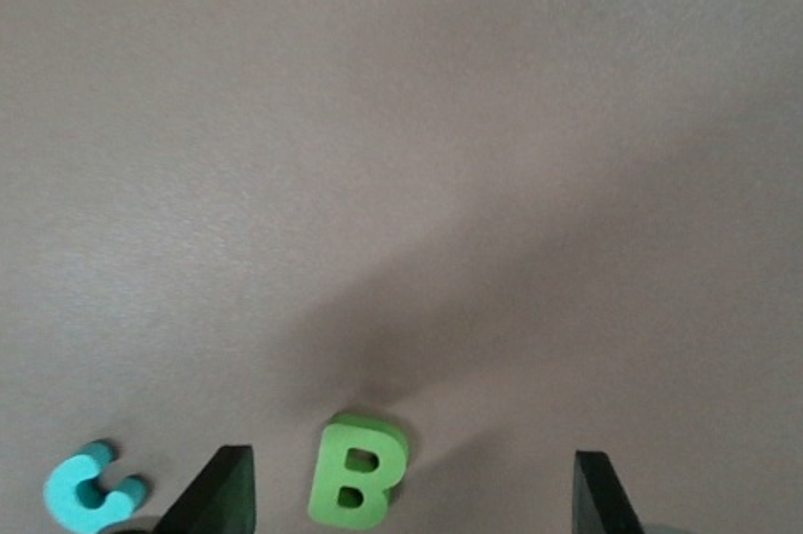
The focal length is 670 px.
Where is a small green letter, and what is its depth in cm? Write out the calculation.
Location: (364, 452)
Edges: (349, 527), (370, 419)
Apparent size = sqrt((370 - 349)**2 + (527 - 419)**2) = 110 px
Physical size ~ 3.2 cm
Distance from the camera = focal length * physical size / apparent size = 670 * 3.2 / 110 = 19.5 cm
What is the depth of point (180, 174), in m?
0.184
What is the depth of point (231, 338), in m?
0.191
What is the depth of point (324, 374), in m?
0.193
